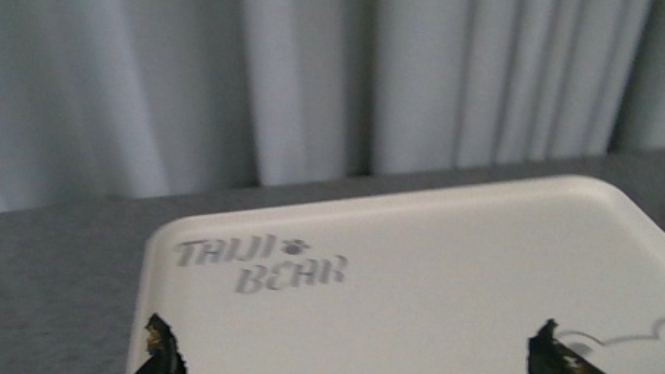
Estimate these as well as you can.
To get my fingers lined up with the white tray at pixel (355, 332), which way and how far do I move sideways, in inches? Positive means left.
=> -1.3
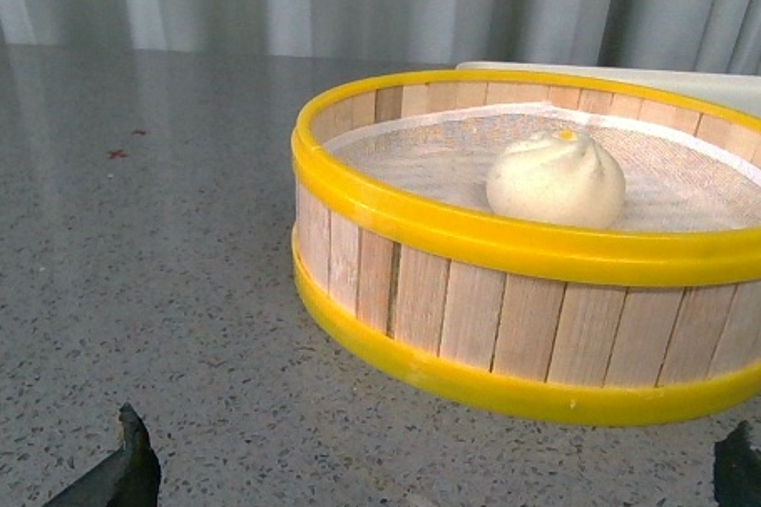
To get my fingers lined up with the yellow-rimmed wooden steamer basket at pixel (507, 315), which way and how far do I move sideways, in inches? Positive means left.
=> -1.3
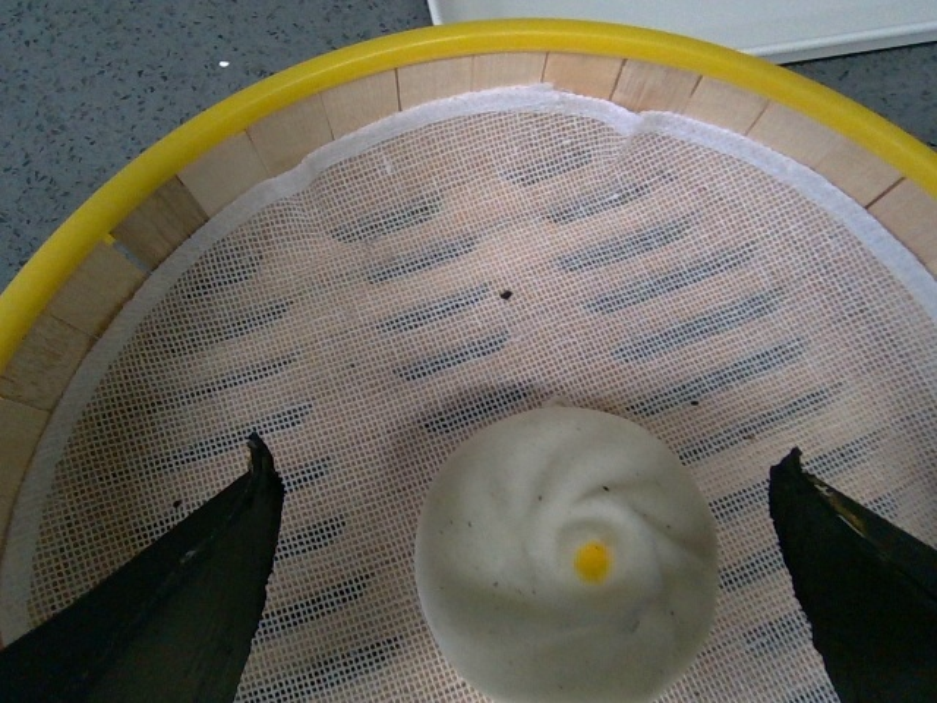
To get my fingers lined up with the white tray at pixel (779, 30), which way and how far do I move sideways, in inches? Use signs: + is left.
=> -4.2
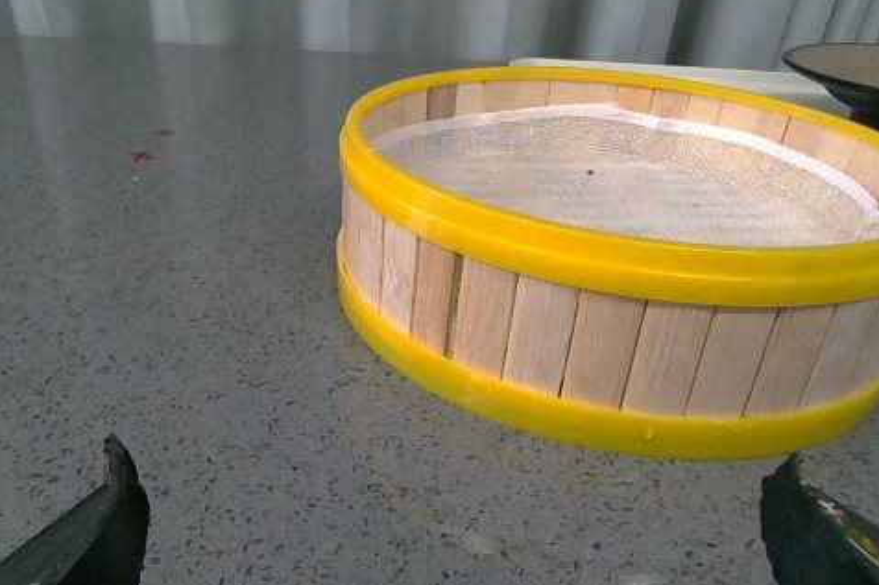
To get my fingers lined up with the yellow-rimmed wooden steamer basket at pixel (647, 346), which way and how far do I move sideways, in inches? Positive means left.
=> -2.5
